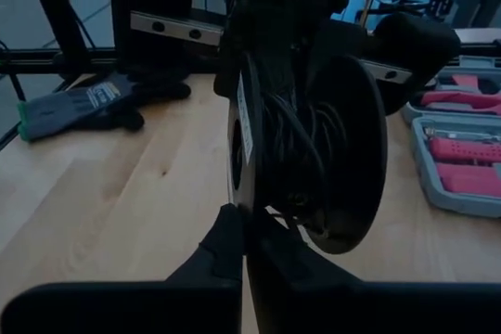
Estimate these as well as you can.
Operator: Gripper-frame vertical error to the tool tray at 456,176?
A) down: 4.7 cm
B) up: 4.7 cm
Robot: A
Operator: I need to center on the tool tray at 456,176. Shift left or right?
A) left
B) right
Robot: B
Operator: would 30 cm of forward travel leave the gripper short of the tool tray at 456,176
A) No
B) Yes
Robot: A
